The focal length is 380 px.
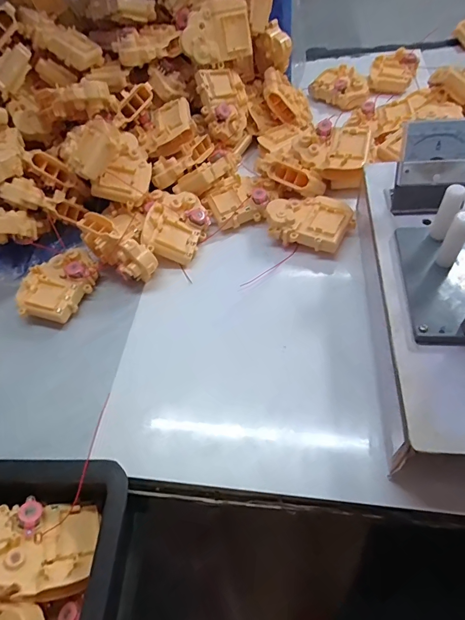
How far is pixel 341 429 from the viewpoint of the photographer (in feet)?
1.141

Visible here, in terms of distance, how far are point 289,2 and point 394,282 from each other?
46.1 centimetres

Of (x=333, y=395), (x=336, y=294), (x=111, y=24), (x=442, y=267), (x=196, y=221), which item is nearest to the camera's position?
(x=442, y=267)

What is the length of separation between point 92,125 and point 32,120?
3.97 inches

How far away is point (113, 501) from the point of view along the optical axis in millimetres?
302

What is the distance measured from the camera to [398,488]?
0.307m

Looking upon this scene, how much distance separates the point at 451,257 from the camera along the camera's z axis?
0.319m

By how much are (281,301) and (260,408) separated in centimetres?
11.8

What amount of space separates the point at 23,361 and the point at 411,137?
0.450m

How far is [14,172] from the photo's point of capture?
0.445 meters

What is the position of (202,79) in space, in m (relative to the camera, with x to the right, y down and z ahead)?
(-0.041, -0.316, 0.523)

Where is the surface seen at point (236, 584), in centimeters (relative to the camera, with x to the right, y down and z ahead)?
(0.7, 46.5, 64.5)

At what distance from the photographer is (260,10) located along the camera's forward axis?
0.513m

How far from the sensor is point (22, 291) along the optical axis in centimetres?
43.6

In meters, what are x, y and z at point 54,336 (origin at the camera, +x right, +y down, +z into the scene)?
(-0.203, 0.030, 0.436)

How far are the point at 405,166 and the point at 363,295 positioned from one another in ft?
0.441

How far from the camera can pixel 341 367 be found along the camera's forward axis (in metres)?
0.373

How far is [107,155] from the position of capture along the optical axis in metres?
0.445

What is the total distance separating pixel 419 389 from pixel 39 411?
34.1 centimetres

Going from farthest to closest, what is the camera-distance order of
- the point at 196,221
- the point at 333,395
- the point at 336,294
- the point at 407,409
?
the point at 196,221 > the point at 336,294 > the point at 333,395 > the point at 407,409

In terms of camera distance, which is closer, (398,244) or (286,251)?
(398,244)

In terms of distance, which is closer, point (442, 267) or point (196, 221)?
point (442, 267)
